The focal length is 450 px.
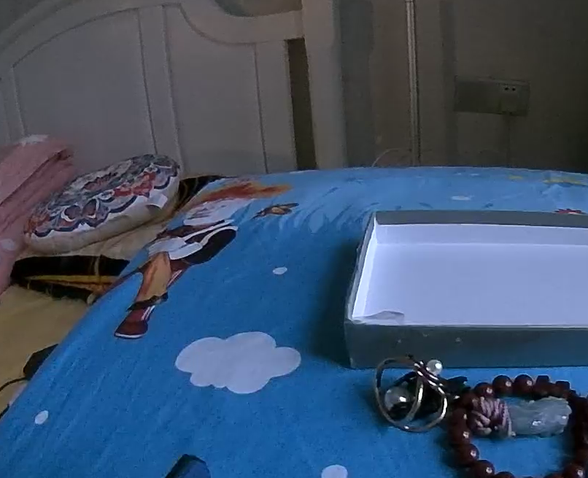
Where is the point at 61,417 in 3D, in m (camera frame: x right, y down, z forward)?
(-0.171, 0.112, 0.271)

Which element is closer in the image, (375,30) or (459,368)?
(459,368)

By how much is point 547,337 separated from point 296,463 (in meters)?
0.156

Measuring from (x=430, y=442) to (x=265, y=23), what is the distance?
3.415 ft

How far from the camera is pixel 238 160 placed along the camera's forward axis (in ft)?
3.880

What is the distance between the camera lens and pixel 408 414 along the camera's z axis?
213 mm

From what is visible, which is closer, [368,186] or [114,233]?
[368,186]

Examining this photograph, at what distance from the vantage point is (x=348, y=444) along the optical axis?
211mm

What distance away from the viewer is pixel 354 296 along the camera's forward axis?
0.929 ft

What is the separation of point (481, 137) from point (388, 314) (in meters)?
0.858

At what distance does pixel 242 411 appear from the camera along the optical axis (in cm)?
24.7

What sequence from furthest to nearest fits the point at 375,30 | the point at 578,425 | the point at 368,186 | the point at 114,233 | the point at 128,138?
the point at 128,138
the point at 375,30
the point at 114,233
the point at 368,186
the point at 578,425

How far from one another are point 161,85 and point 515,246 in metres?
1.054

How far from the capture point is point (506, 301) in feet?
0.978

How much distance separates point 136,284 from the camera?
1.394 feet

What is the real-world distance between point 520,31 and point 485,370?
95.5 centimetres

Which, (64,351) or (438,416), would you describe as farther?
(64,351)

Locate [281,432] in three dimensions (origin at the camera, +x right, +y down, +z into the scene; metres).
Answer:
(-0.009, 0.103, 0.228)

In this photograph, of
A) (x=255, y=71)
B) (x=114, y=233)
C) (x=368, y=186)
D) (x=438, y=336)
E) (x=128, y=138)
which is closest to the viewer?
(x=438, y=336)

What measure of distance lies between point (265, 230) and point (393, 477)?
0.331m

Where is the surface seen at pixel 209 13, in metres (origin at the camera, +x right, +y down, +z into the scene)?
(-0.241, -0.579, 1.041)

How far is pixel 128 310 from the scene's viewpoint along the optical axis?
1.261ft

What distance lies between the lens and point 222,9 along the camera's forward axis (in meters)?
1.036
